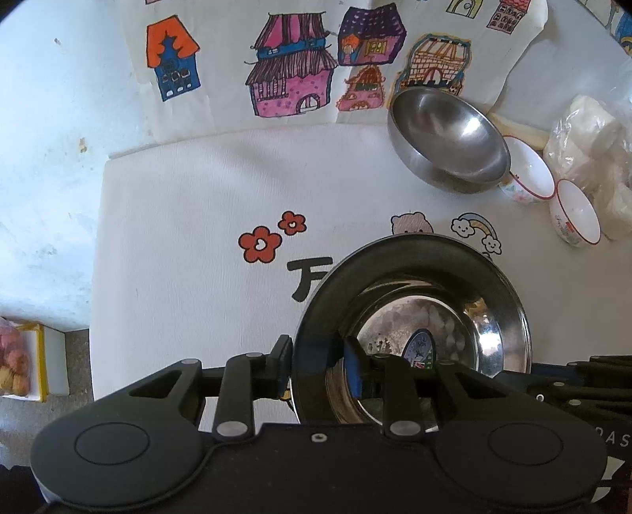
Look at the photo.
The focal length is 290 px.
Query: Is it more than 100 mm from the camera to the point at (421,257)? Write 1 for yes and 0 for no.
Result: 1
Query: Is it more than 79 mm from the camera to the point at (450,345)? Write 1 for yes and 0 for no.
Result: 1
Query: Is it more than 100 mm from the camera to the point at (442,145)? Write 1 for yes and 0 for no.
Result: 1
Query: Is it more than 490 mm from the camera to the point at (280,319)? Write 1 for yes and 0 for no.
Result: 0
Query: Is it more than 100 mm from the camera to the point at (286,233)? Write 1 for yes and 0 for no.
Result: 1
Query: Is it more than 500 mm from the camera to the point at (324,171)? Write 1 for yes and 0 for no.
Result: 0
